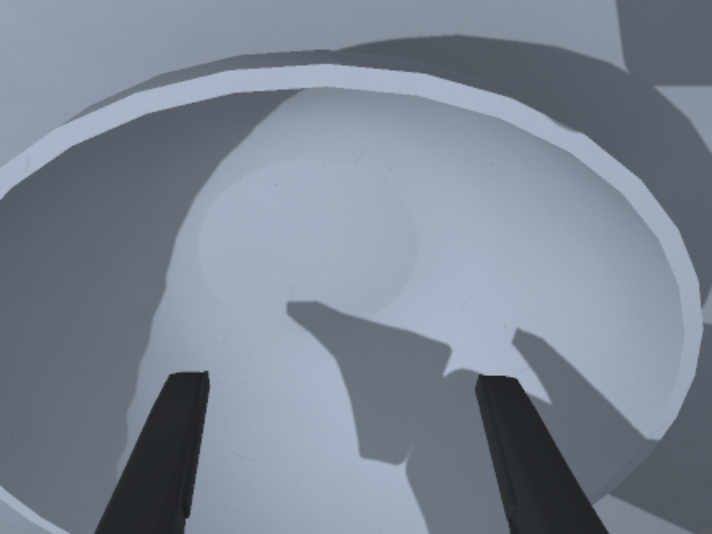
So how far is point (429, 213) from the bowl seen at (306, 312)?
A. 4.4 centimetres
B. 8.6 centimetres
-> A
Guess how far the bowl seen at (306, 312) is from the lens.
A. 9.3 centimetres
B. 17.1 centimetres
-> B
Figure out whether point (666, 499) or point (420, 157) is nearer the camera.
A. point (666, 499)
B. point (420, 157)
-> B
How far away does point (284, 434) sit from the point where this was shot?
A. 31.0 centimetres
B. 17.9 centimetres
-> B
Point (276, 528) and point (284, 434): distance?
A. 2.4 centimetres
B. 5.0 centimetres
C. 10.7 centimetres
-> A
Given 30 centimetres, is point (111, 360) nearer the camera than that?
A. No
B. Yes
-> B
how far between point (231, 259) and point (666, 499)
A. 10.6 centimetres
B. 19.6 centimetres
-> B
